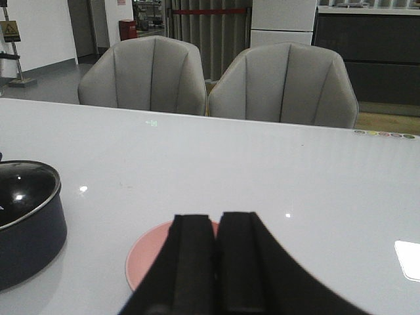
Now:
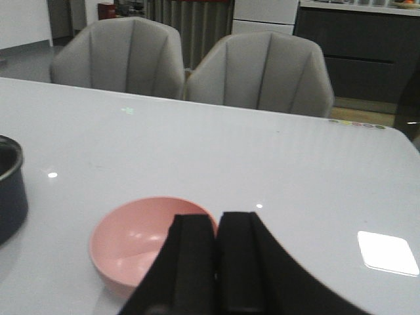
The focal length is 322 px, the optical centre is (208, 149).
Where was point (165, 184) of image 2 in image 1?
[192, 202]
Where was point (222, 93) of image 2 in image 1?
[243, 107]
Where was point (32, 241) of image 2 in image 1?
[71, 262]
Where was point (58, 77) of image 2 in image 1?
[85, 97]
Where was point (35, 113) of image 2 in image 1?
[67, 136]
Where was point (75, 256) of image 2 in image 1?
[112, 277]
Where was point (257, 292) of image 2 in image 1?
on the gripper
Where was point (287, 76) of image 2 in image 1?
[309, 87]
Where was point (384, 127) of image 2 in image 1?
[414, 136]
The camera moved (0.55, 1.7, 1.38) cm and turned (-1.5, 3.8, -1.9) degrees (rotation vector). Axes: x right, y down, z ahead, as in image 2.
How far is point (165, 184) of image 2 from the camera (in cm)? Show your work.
Match in image 1: (192, 202)
Lens distortion: small
Corrected for the turn = (192, 202) rotated by (1.5, -3.8, 1.9) degrees = (169, 193)
Shift in y = 193 - 184 = 9 px, too small to triangulate
Depth ~ 53.4 cm
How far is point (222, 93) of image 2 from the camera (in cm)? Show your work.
Match in image 1: (243, 107)
Lens distortion: small
Corrected for the turn = (243, 107) rotated by (1.5, -3.8, 1.9) degrees = (223, 99)
Shift in y = 99 - 93 = 6 px, too small to triangulate
Depth ~ 114.7 cm
